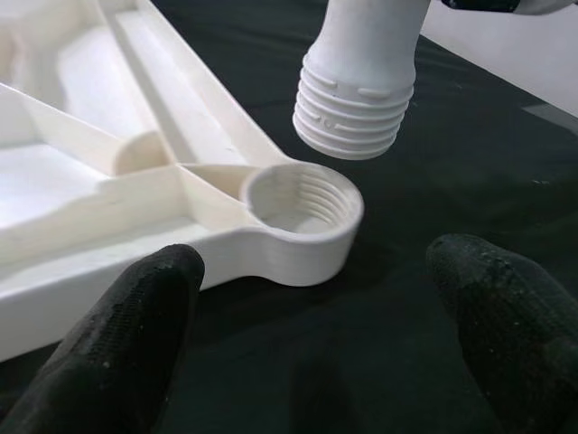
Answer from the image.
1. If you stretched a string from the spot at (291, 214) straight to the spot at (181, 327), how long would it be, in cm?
13.3 centimetres
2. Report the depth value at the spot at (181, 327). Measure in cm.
8.0 centimetres
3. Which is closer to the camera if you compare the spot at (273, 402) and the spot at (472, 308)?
the spot at (472, 308)
